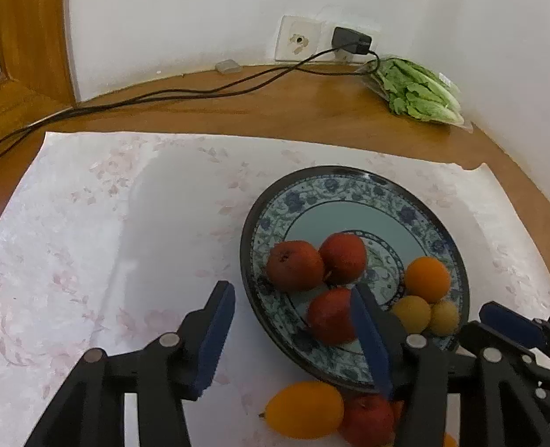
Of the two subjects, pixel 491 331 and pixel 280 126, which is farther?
pixel 280 126

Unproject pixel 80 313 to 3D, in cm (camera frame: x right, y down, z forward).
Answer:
(-11.9, 5.5, 12.6)

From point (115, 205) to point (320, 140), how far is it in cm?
21.8

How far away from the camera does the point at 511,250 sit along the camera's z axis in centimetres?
22.0

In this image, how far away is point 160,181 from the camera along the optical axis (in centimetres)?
20.5

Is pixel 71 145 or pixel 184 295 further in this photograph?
pixel 71 145

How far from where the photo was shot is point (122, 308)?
136 millimetres

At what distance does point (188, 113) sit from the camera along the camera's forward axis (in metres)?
0.283

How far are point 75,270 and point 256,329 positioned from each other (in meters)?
0.125

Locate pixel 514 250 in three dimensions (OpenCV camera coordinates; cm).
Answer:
(27.8, 3.3, 22.1)

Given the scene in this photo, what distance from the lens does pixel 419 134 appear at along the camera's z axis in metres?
0.354

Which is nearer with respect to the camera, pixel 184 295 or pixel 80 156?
pixel 184 295

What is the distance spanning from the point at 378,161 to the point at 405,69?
0.821 ft

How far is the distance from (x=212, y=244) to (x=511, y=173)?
0.567m

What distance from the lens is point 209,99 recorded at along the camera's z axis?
30.6 cm

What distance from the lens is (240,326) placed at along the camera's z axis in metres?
0.145

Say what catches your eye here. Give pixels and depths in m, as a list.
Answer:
- white floral mat (81, 248): 0.151 m
- bagged lettuce (421, 94): 0.366 m
- blue patterned plate (346, 178): 0.218 m
- wooden table (257, 112): 0.304 m

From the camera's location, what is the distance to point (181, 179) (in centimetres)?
21.1
